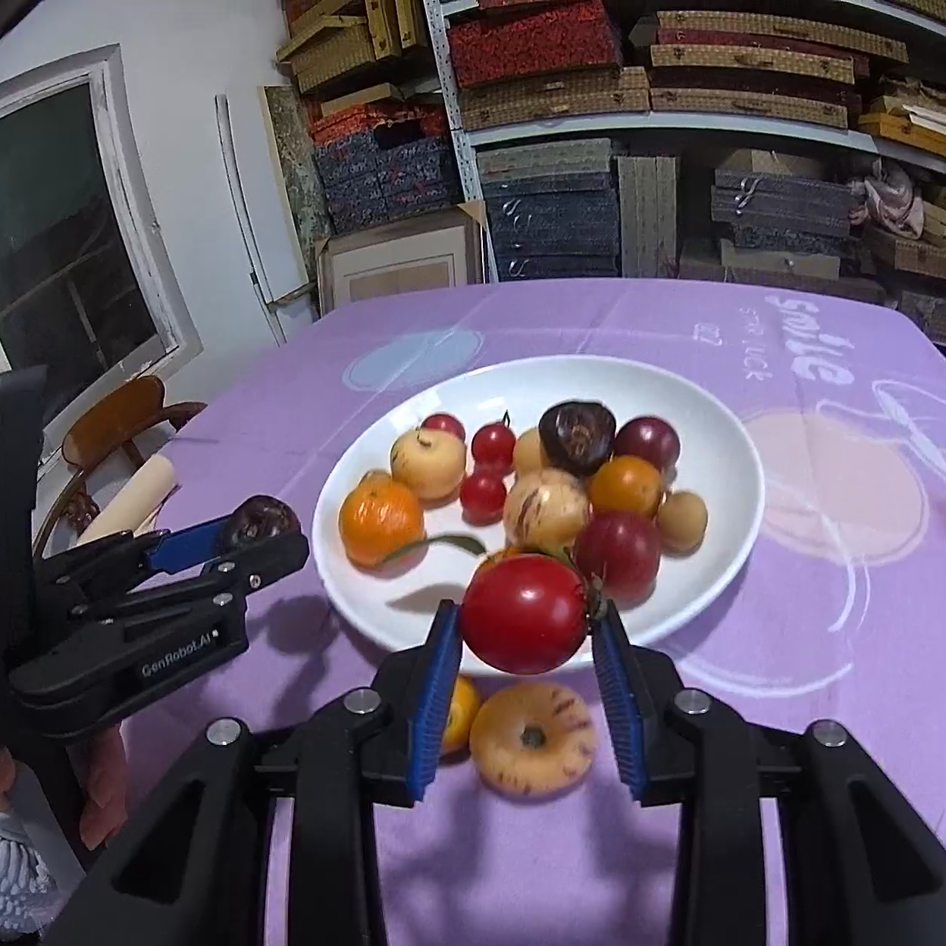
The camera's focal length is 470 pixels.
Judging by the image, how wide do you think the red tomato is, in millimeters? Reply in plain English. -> I'd estimate 31 mm.
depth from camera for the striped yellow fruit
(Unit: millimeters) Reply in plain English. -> It's roughly 149 mm from the lens.
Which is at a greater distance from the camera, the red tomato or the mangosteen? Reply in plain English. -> Probably the mangosteen.
